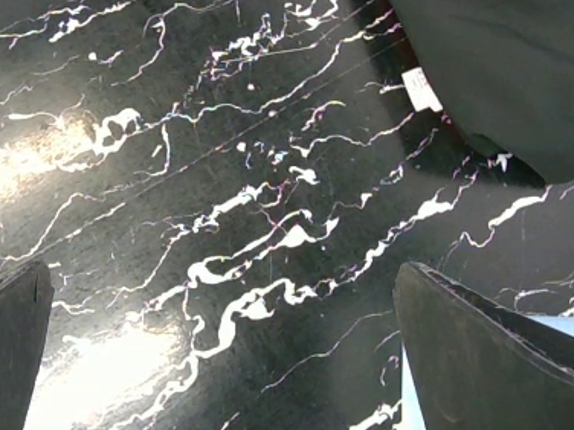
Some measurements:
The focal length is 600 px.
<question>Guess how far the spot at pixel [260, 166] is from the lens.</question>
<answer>About 46.1 cm.</answer>
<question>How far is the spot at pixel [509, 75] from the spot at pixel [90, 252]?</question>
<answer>About 32.7 cm.</answer>
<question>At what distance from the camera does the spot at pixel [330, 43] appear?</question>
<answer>About 48.0 cm.</answer>
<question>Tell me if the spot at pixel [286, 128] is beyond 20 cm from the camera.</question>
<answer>Yep.</answer>
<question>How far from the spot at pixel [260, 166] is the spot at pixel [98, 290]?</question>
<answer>About 15.3 cm.</answer>
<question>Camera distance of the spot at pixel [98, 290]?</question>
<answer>About 43.3 cm.</answer>
